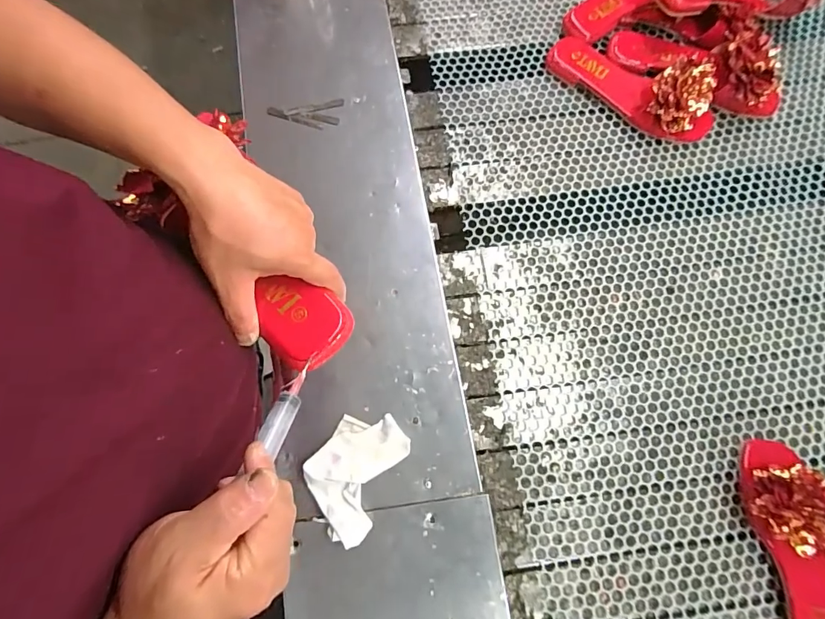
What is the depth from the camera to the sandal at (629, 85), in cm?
61.8
